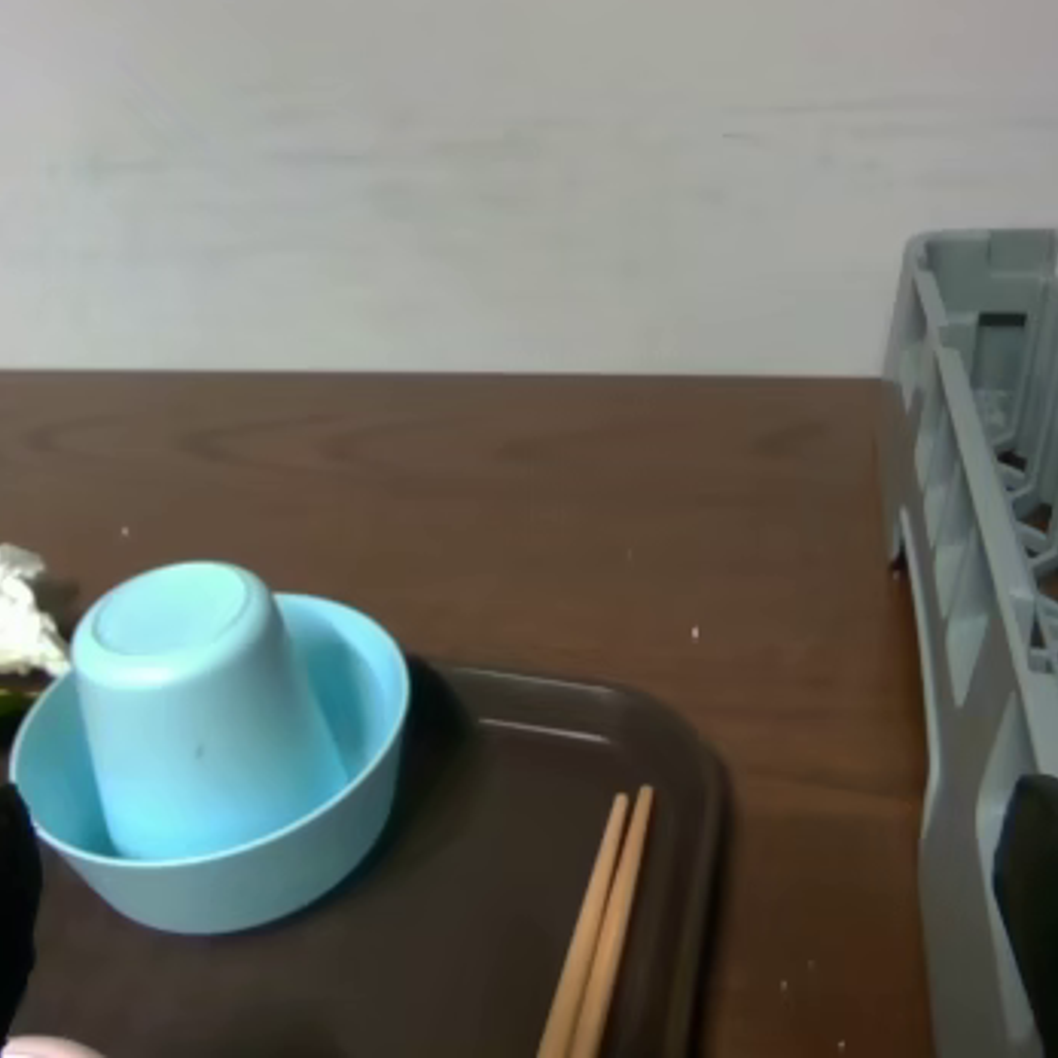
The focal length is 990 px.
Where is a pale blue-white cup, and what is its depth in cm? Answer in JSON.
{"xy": [214, 757], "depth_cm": 26.6}
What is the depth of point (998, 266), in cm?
49.0
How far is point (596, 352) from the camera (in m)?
0.623
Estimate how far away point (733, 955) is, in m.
0.271
